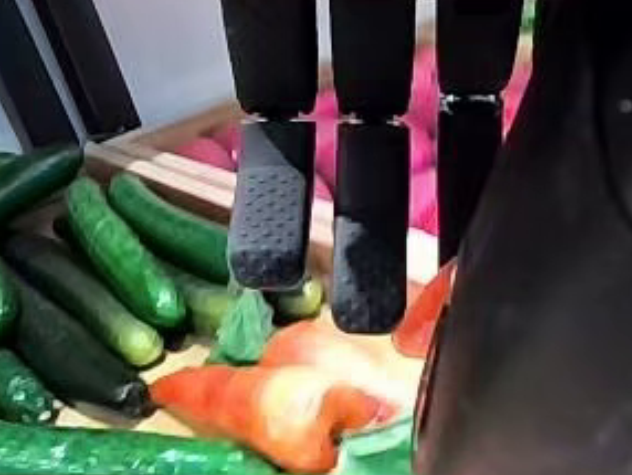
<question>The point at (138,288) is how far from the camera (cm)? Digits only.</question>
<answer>42.1</answer>
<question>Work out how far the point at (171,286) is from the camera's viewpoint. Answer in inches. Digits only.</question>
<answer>16.5</answer>
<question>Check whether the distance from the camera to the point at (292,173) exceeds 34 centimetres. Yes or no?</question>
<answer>No.</answer>
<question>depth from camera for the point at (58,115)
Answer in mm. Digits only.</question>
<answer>692</answer>
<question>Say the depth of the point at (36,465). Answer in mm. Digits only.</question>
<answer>317</answer>
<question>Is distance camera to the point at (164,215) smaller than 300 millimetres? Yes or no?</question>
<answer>No.</answer>
